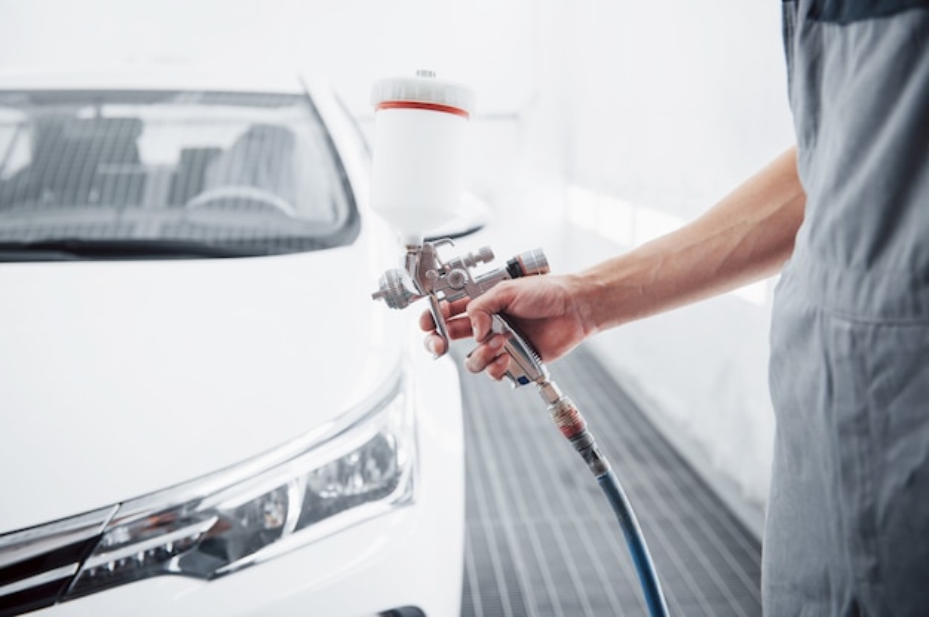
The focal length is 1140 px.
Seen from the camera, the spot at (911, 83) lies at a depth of 92.8 centimeters.
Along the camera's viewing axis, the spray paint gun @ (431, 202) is 112.7 centimeters out.
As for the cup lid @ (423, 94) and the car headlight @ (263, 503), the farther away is the car headlight.
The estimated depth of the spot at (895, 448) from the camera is 95.8 centimeters.
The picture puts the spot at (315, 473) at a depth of 137.3 centimeters.
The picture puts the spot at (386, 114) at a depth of 111.3 centimeters.
